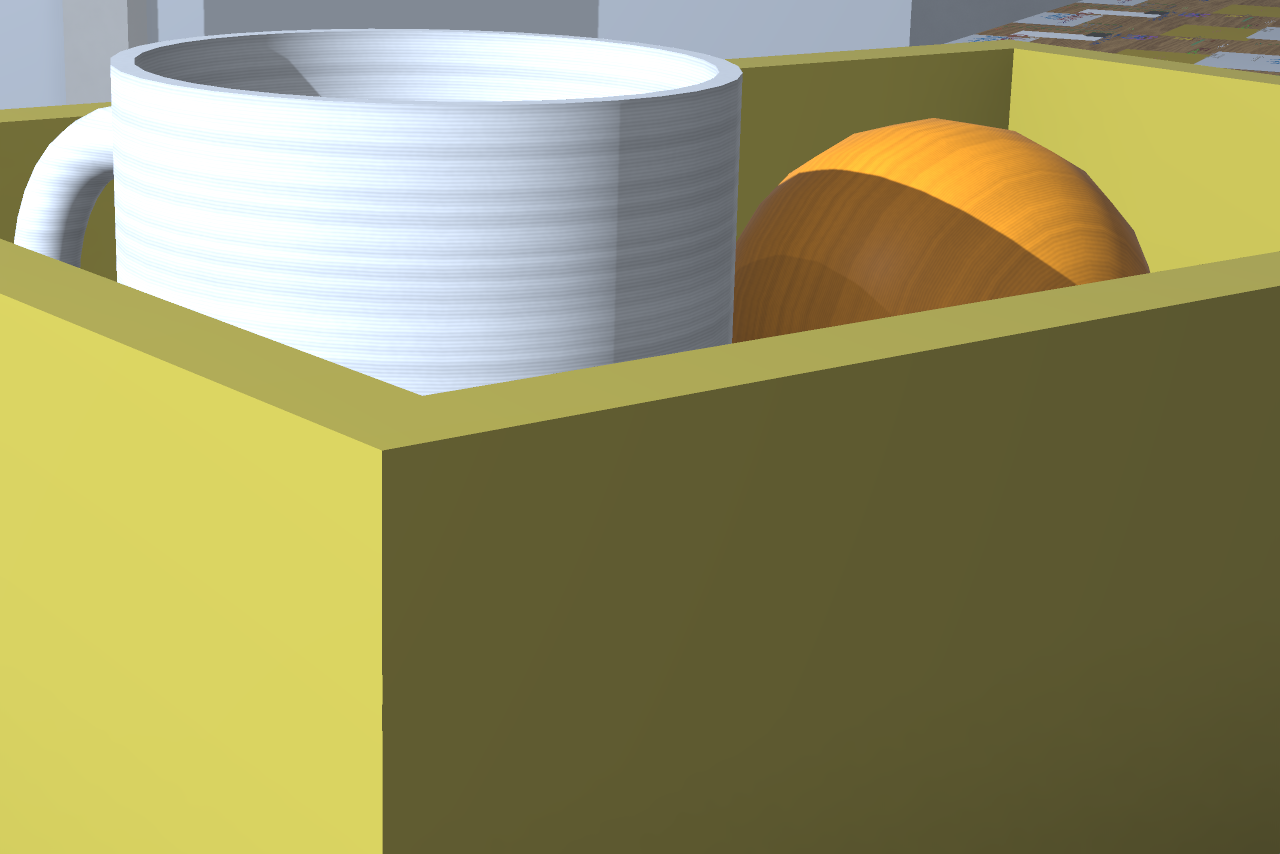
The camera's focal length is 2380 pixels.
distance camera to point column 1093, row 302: 263 mm
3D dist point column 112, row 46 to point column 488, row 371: 3437 mm
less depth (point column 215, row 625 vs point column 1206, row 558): Point column 215, row 625
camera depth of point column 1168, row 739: 281 mm
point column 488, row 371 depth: 280 mm
